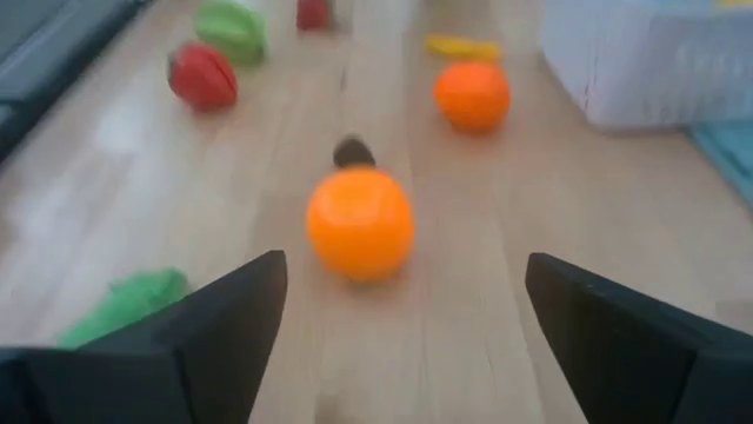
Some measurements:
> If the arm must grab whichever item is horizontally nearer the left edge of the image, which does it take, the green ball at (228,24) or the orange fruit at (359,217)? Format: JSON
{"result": "the green ball"}
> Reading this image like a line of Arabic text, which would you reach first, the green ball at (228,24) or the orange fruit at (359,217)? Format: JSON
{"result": "the orange fruit"}
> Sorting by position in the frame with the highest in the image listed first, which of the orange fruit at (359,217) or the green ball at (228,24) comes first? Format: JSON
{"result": "the green ball"}
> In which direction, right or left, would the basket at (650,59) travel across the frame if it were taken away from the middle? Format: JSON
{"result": "right"}
